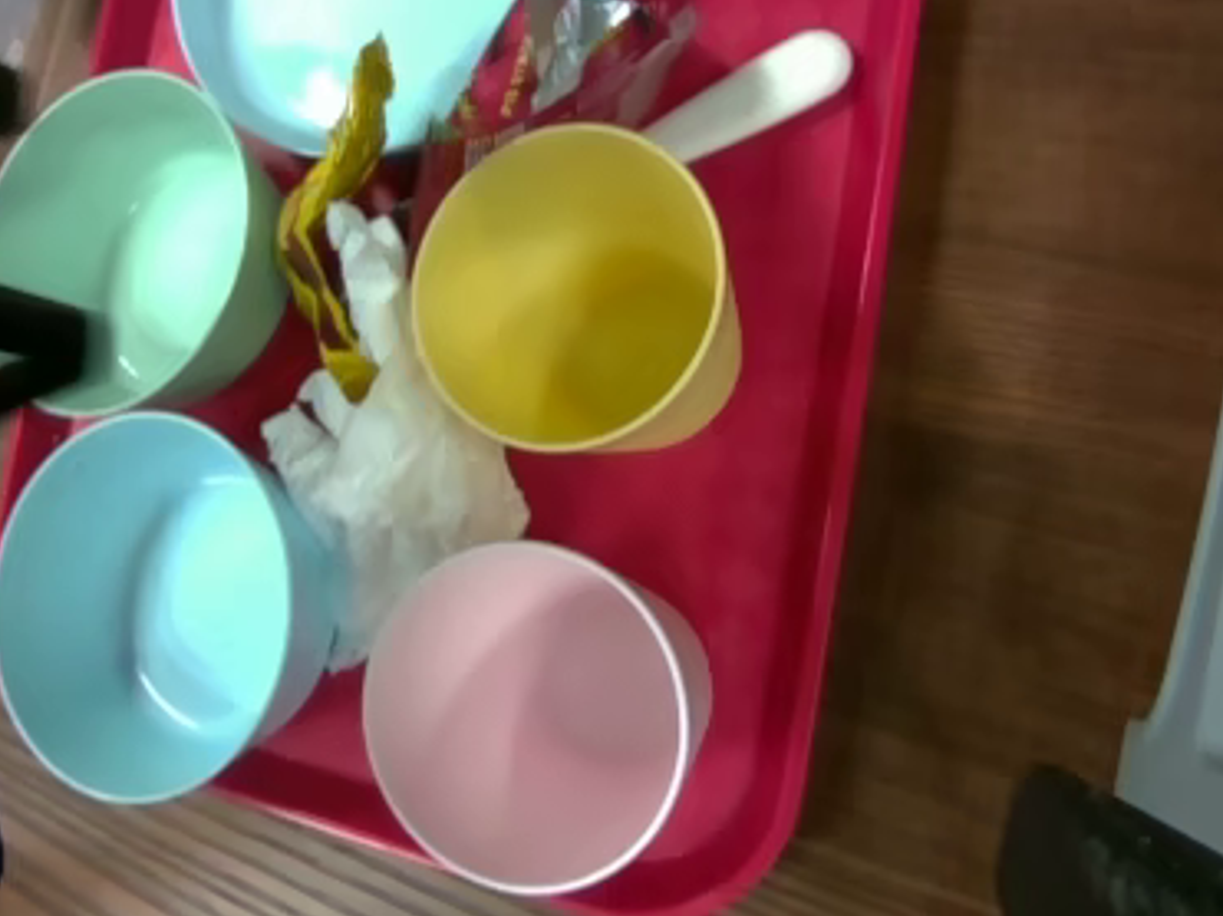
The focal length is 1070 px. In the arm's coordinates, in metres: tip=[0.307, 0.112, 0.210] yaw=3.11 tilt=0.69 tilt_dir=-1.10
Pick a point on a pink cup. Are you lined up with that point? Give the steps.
Pink cup: at (538, 673)
Where the gripper would land if lowered straight down: (778, 672)
Gap right in the image ≈ -0.067 m
Gap up in the image ≈ -0.002 m
Image right, in the arm's axes = (cos(yaw), sin(yaw)) = (cos(3.11), sin(3.11)) = (-1.000, 0.032)
Image up, in the arm's axes = (-sin(yaw), cos(yaw)) = (-0.032, -1.000)
Move = gap right * image right + gap up * image up = -0.067 * (-1.000, 0.032) + (-0.002) * (-0.032, -1.000) = (0.067, 0.000) m
Goal = tip + move = (0.307, 0.112) + (0.067, 0.000) = (0.374, 0.112) m
Length of the move = sqrt(0.067^2 + 0.000^2) = 0.067 m
Lined up (within 0.02 m)? 0.067 >= 0.02, so no
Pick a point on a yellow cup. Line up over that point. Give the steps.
Yellow cup: at (575, 317)
Where the gripper would land if lowered straight down: (778, 672)
Gap right in the image ≈ -0.053 m
Gap up in the image ≈ 0.101 m
Image right, in the arm's axes = (cos(yaw), sin(yaw)) = (cos(3.11), sin(3.11)) = (-1.000, 0.032)
Image up, in the arm's axes = (-sin(yaw), cos(yaw)) = (-0.032, -1.000)
Move = gap right * image right + gap up * image up = -0.053 * (-1.000, 0.032) + 0.101 * (-0.032, -1.000) = (0.050, -0.103) m
Goal = tip + move = (0.307, 0.112) + (0.050, -0.103) = (0.357, 0.009) m
Length of the move = sqrt(0.050^2 + (-0.103)^2) = 0.114 m
Lined up before the move (within 0.02 m)? 0.114 >= 0.02, so no
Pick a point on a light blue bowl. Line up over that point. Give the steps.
Light blue bowl: at (163, 574)
Where the gripper would land if lowered straight down: (778, 672)
Gap right in the image ≈ -0.214 m
Gap up in the image ≈ 0.026 m
Image right, in the arm's axes = (cos(yaw), sin(yaw)) = (cos(3.11), sin(3.11)) = (-1.000, 0.032)
Image up, in the arm's axes = (-sin(yaw), cos(yaw)) = (-0.032, -1.000)
Move = gap right * image right + gap up * image up = -0.214 * (-1.000, 0.032) + 0.026 * (-0.032, -1.000) = (0.213, -0.033) m
Goal = tip + move = (0.307, 0.112) + (0.213, -0.033) = (0.520, 0.079) m
Length of the move = sqrt(0.213^2 + (-0.033)^2) = 0.216 m
Lined up before the move (within 0.02 m)? 0.216 >= 0.02, so no
